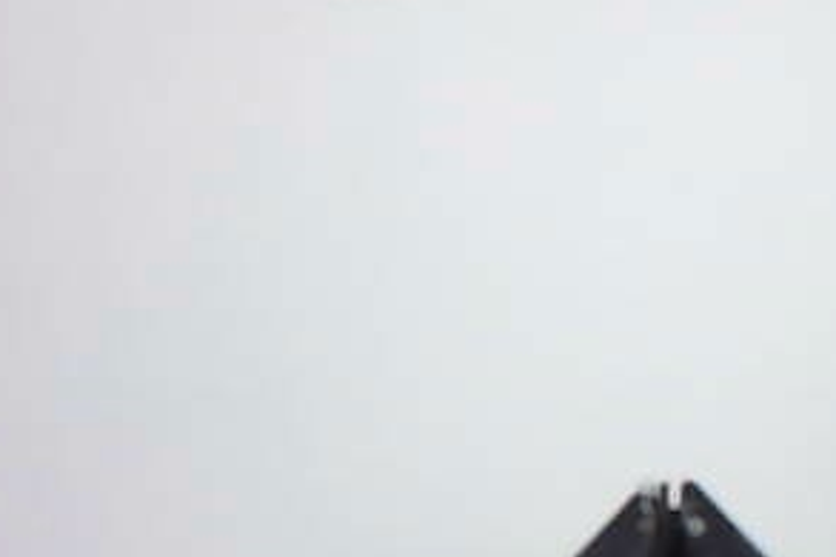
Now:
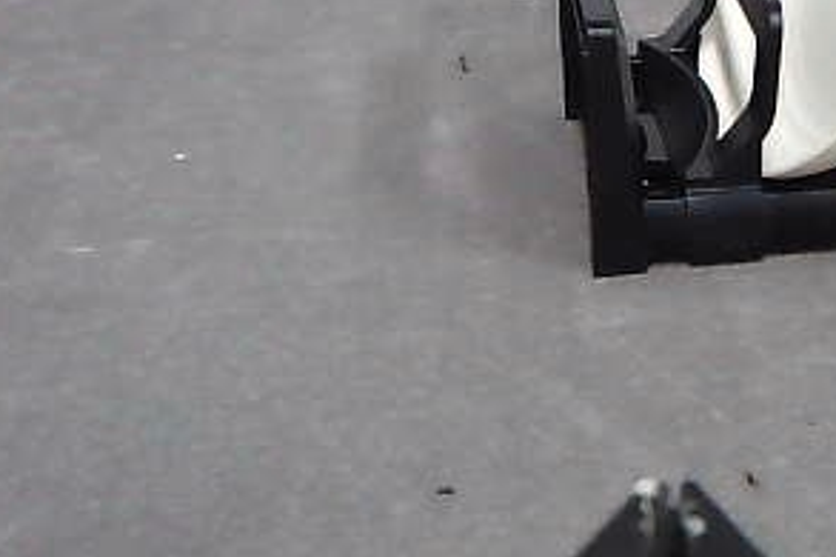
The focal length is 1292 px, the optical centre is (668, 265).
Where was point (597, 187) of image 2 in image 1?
out of view
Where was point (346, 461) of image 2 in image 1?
out of view
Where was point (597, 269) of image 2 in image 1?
out of view
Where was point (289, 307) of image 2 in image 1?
out of view
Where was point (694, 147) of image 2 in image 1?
out of view
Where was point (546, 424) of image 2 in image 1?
out of view
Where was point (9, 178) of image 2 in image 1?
out of view
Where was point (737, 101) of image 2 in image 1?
out of view
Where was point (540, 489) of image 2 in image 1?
out of view
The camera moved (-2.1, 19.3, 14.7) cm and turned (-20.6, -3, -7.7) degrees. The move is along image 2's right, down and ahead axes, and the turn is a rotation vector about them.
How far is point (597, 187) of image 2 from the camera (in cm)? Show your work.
Same point in image 1: out of view, so can't triangulate
Depth by eye ~ 36.6 cm
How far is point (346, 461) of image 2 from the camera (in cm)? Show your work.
Same point in image 1: out of view, so can't triangulate
Depth by eye ~ 31.1 cm
